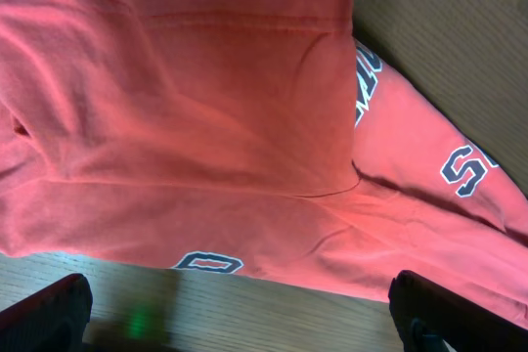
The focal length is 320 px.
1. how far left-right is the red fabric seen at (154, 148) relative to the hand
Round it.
Left: 0.05m
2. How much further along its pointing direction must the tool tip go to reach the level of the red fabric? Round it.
~0.10m
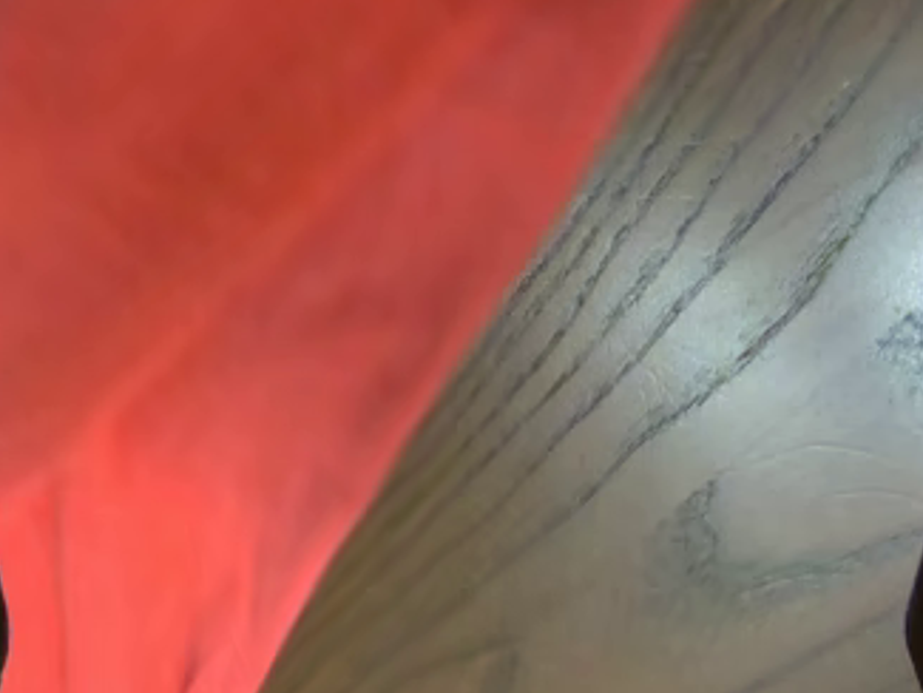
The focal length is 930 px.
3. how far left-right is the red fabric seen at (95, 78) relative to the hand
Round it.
Left: 0.07m
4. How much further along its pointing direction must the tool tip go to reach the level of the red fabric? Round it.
~0.11m
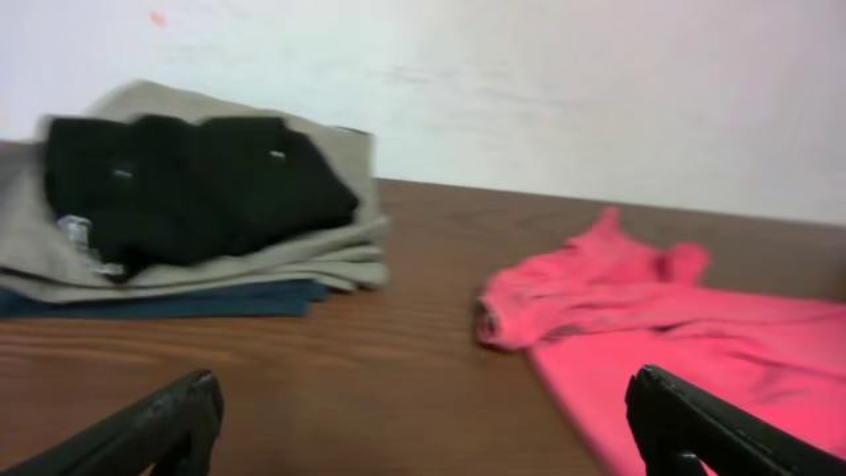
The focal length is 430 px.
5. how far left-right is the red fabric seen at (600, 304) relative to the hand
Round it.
Right: 0.18m
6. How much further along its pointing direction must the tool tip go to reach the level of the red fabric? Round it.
~0.29m
